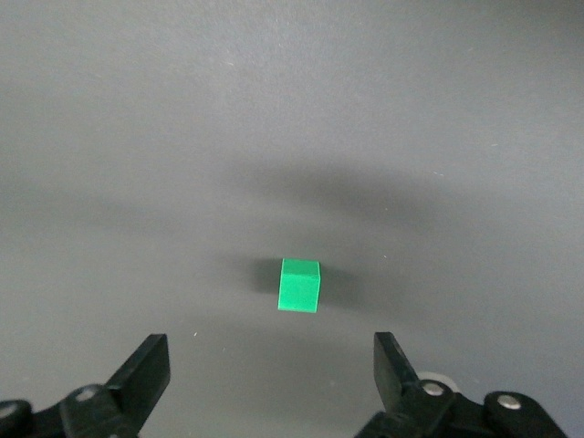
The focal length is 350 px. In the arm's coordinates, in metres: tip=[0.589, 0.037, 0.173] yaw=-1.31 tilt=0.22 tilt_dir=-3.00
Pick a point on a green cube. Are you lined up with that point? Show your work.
Green cube: at (300, 285)
Spot straight below the gripper: (288, 234)
Gap right in the picture: about 0.011 m
Gap up in the picture: about -0.034 m
Picture right, in the arm's axes = (cos(yaw), sin(yaw)) = (cos(-1.31), sin(-1.31)) = (0.258, -0.966)
Picture up, in the arm's axes = (-sin(yaw), cos(yaw)) = (0.966, 0.258)
Move = gap right * picture right + gap up * picture up = 0.011 * (0.258, -0.966) + (-0.034) * (0.966, 0.258) = (-0.030, -0.019) m
Goal = tip + move = (0.589, 0.037) + (-0.030, -0.019) = (0.559, 0.018) m
Distance to move = sqrt((-0.030)^2 + (-0.019)^2) = 0.036 m
Lined up (within 0.02 m)? 0.036 >= 0.02, so no
